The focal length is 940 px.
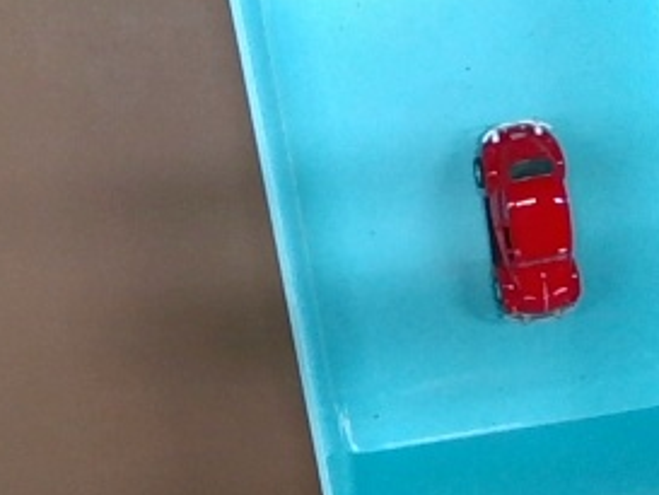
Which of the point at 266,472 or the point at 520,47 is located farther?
the point at 266,472

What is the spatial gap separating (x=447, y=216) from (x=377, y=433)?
0.458ft

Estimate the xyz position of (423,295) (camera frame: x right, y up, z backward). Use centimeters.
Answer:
(5.5, -2.8, -56.1)

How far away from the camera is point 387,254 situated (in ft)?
1.820

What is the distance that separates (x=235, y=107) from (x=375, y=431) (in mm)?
213

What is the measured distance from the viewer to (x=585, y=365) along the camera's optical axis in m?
0.576

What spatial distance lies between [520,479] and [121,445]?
0.774ft

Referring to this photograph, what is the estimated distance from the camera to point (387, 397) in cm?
57.4

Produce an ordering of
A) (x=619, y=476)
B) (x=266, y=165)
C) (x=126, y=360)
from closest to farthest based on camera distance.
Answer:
(x=266, y=165) < (x=619, y=476) < (x=126, y=360)

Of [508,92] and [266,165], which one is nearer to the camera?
[266,165]

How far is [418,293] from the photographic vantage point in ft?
1.840

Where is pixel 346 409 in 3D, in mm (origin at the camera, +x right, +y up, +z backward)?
(9, -98, -574)

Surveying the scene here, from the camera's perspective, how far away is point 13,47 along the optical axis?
1.680 ft

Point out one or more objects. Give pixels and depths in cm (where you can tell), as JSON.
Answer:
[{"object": "box", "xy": [278, 187]}, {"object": "toy", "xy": [529, 218], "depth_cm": 51.0}]

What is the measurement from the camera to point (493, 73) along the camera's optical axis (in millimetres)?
533

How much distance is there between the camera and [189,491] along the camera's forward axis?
22.82 inches

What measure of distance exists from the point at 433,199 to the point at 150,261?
0.169 meters

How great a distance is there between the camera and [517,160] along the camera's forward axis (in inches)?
20.27
